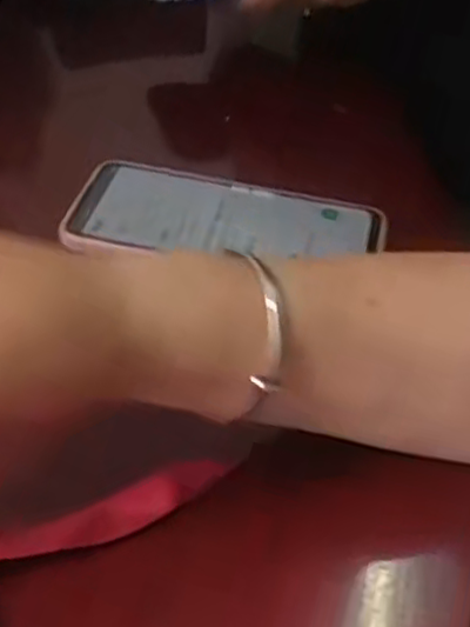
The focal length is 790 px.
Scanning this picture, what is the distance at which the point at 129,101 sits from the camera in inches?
30.95

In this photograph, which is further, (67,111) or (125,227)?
(67,111)

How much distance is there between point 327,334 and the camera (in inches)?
10.31

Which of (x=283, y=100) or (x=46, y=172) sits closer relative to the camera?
(x=283, y=100)

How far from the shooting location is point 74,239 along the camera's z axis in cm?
40.0

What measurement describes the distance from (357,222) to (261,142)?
0.312 m

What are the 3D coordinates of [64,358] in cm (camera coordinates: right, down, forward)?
(-4.6, 1.2, 21.0)

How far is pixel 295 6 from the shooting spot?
0.583 meters

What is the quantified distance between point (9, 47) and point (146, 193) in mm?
415

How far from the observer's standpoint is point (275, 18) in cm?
60.4

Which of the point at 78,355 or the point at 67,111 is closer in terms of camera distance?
the point at 78,355

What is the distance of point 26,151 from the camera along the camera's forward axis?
2.875ft

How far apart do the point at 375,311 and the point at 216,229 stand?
162 millimetres

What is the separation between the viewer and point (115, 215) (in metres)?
0.414

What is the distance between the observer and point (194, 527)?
29.2 centimetres

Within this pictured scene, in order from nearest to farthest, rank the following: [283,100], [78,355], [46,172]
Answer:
1. [78,355]
2. [283,100]
3. [46,172]

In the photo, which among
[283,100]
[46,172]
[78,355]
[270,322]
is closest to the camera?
[78,355]

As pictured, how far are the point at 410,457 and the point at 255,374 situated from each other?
0.093 m

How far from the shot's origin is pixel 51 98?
2.664 ft

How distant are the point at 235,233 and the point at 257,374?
169 millimetres

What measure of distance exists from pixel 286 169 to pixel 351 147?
6.7 cm

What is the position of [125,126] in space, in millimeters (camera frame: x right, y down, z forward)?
(-114, -194, 824)

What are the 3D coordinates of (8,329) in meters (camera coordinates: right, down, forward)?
(-0.058, 0.004, 0.202)
